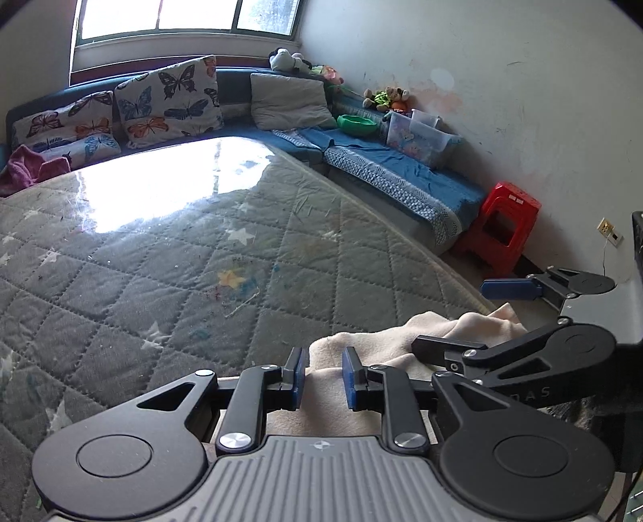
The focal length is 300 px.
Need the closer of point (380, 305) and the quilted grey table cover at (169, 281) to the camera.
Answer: the quilted grey table cover at (169, 281)
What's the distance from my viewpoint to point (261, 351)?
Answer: approx. 0.186 m
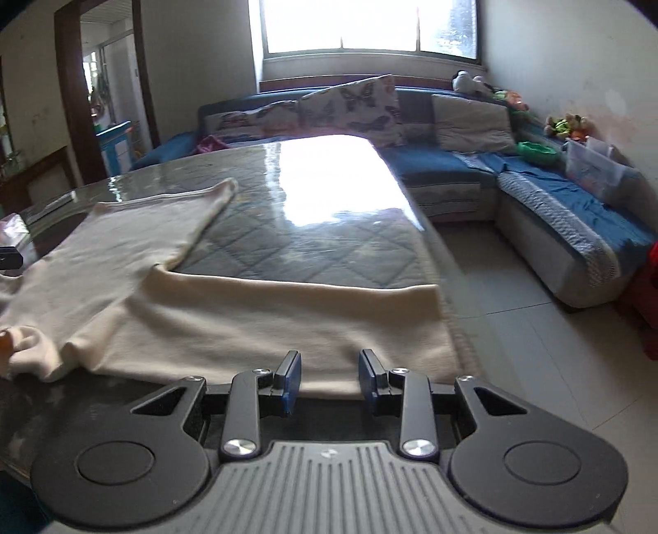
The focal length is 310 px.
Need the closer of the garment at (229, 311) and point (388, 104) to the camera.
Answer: the garment at (229, 311)
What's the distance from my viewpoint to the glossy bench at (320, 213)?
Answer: approx. 0.330 m
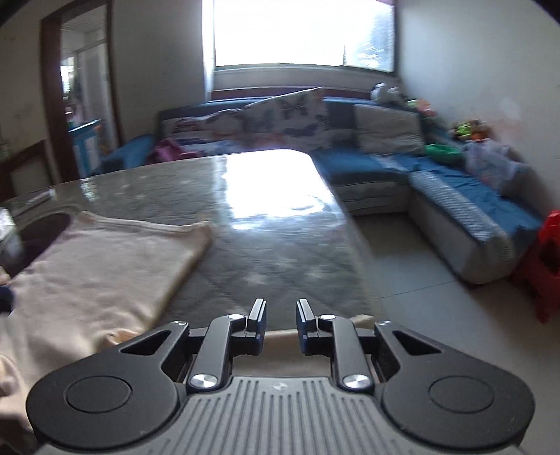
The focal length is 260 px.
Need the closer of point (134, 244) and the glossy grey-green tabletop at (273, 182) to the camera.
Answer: point (134, 244)
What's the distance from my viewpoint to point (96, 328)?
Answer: approx. 0.205 m
